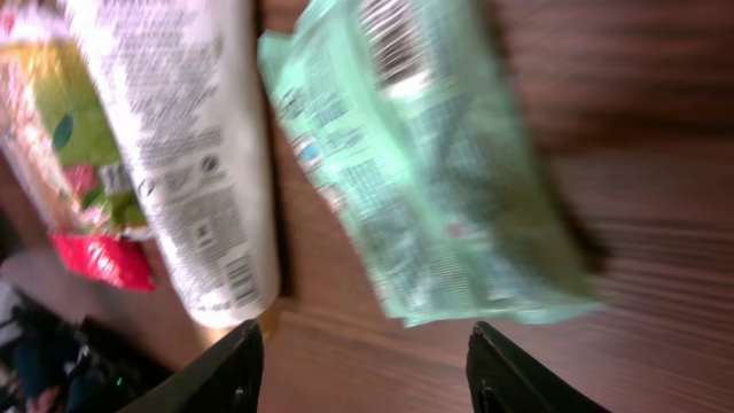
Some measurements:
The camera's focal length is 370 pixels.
**Question:** tcp to the teal packet along the approach axis, how far
(in centimetres) Digits only.
**Answer:** 4.1

**Question:** how far should the hand go to the side and up or down to be in front of the teal packet
(in centimetres)
**Answer:** right 0.7, then up 5.8

